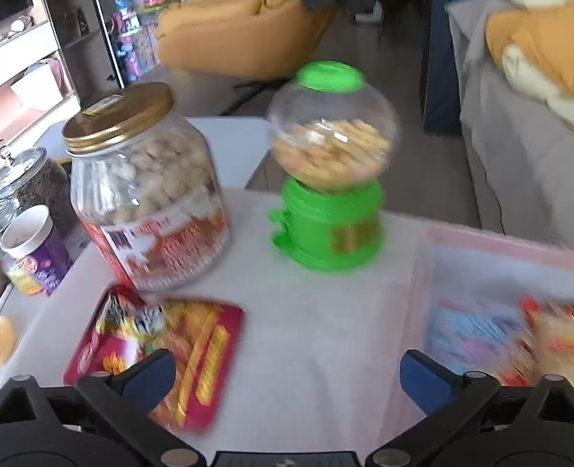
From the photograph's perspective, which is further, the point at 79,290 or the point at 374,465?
the point at 79,290

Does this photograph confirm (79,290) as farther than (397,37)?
No

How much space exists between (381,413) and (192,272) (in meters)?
0.175

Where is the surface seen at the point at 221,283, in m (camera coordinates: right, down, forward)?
(-0.052, 0.040, 0.282)

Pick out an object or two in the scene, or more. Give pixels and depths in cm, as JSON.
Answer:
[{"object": "gold-lidded peanut jar", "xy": [146, 193], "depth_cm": 22.7}, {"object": "pink box", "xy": [541, 256], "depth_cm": 19.5}, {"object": "green candy dispenser", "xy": [332, 169], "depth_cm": 22.5}, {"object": "grey sofa", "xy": [546, 159], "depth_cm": 54.0}]

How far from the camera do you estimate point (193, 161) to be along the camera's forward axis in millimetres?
247

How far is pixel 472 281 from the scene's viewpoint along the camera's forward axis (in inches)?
8.76

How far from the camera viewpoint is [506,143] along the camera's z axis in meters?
0.706

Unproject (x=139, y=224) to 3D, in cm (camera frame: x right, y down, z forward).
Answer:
(-10.0, -0.7, 23.0)

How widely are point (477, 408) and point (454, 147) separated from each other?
1489 mm

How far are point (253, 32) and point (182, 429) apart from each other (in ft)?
4.357

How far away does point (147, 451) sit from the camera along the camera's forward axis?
53 mm

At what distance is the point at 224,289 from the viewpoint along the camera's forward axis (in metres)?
0.277

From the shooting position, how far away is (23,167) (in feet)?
1.521

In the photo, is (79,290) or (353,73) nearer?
(353,73)

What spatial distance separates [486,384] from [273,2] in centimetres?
137.5

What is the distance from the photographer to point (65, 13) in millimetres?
1670

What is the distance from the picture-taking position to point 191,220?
25.3 cm
